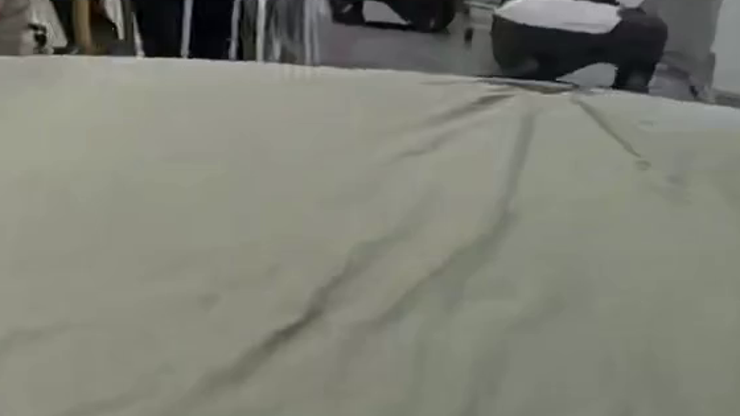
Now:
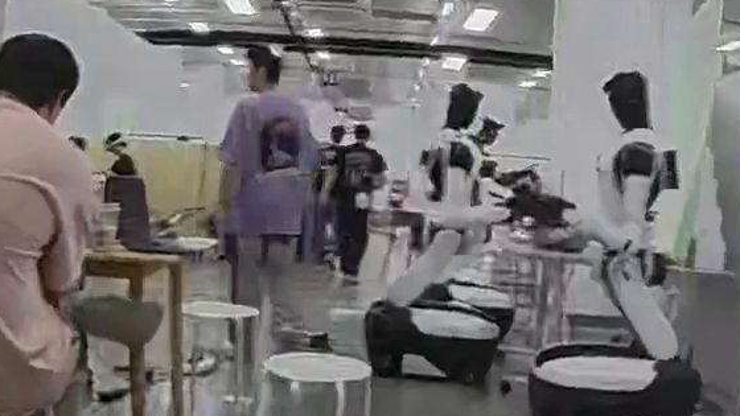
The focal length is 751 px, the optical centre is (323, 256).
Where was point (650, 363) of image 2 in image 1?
[614, 9]
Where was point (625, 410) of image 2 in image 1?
[587, 52]
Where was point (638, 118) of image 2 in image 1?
out of view
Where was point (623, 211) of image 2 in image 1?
out of view
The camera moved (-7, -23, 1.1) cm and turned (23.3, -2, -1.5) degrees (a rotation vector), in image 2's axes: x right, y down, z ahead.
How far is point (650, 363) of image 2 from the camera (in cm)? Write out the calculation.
Same point in image 1: (614, 9)
Lens distortion: too large to triangulate
Estimated depth ~ 289.9 cm
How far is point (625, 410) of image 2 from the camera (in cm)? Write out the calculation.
Same point in image 1: (587, 52)
Lens distortion: too large to triangulate
Estimated depth ~ 280.9 cm
